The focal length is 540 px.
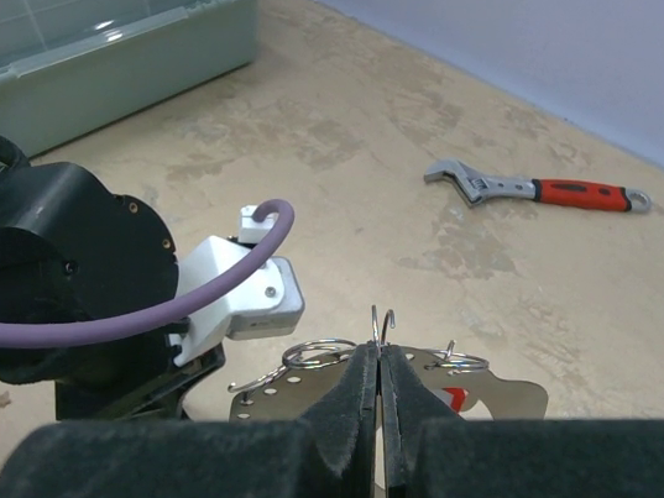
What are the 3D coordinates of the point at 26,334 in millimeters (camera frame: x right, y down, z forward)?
(-102, 29, 191)

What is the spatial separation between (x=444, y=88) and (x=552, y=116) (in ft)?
0.488

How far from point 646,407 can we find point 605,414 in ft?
0.127

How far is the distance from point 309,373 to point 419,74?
0.650 meters

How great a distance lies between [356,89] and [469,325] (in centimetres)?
37.7

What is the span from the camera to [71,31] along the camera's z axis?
540 mm

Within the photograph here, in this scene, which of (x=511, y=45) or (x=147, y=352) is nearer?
(x=147, y=352)

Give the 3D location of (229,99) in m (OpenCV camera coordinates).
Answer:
(-0.126, -0.187, 0.685)

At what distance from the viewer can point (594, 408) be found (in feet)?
1.378

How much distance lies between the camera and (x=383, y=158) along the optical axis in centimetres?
61.7

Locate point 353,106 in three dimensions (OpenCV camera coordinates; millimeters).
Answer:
(28, -181, 682)

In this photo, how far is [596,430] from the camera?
1.33 inches

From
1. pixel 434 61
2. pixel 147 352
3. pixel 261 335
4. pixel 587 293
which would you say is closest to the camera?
pixel 147 352

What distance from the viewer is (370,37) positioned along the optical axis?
80.0cm

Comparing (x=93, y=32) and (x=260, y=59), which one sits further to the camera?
(x=260, y=59)

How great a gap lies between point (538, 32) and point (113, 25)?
1.651 ft

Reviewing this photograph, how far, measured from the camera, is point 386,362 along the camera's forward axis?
0.405ft

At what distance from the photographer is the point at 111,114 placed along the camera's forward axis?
0.631m

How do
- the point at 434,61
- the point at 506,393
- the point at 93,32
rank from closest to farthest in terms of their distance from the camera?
the point at 506,393 < the point at 93,32 < the point at 434,61

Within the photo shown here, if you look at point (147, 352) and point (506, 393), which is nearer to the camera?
point (506, 393)

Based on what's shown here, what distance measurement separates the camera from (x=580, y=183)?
0.574 meters

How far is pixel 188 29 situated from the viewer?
62.0cm

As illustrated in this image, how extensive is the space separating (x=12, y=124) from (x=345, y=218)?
33.7cm
